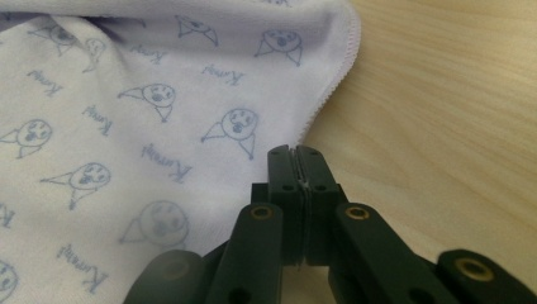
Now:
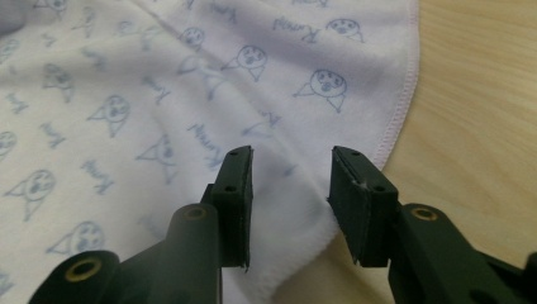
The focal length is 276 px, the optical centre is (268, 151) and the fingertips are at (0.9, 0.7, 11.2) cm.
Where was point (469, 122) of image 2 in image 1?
[386, 100]
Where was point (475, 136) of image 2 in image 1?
[391, 113]
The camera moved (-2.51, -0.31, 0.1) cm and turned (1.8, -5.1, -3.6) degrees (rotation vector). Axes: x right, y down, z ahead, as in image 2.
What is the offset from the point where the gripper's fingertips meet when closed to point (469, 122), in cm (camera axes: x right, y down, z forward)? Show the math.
Same point in image 1: (386, 100)
Lens distortion: small
With the camera's turn undone = (386, 100) rotated by (-1.8, 5.1, 3.6) degrees = (418, 115)
Shift in x = 418 − 469 = -51 px
Pixels from centre = 418 − 268 = 150 px
Depth = (focal length × move right − pixels from centre × move ahead) ÷ shift = (276 × (-2.51) − 150 × 0.1) ÷ (-51) = (-692.76 − 15) ÷ (-51) = -707.76 ÷ (-51) = 13.9 cm
Right of the camera = (x − centre x) × depth ÷ focal length = (469 − 268) × 13.9 ÷ 276 = 10.1 cm
Down from the camera = (y − centre y) × depth ÷ focal length = (122 − 151) × 13.9 ÷ 276 = -1.5 cm
From the fingertips = (right, down, depth) − fingertips = (10.1, -1.5, 13.9) − (0.9, 0.7, 11.2) = (9.2, -2.2, 2.7) cm
If I closed now, would that point be between the fingertips? no
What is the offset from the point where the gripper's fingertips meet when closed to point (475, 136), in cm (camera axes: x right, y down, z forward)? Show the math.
Same point in image 1: (391, 113)
Lens distortion: small
With the camera's turn undone = (391, 113) rotated by (-1.8, 5.1, 3.6) degrees = (423, 129)
Shift in x = 423 − 475 = -52 px
Pixels from centre = 423 − 268 = 155 px
Depth = (focal length × move right − pixels from centre × move ahead) ÷ shift = (276 × (-2.51) − 155 × 0.1) ÷ (-52) = (-692.76 − 15.5) ÷ (-52) = -708.26 ÷ (-52) = 13.6 cm
Right of the camera = (x − centre x) × depth ÷ focal length = (475 − 268) × 13.6 ÷ 276 = 10.2 cm
Down from the camera = (y − centre y) × depth ÷ focal length = (136 − 151) × 13.6 ÷ 276 = -0.7 cm
From the fingertips = (right, down, depth) − fingertips = (10.2, -0.7, 13.6) − (0.9, 0.7, 11.2) = (9.3, -1.4, 2.4) cm
If I closed now, would that point be between the fingertips? no
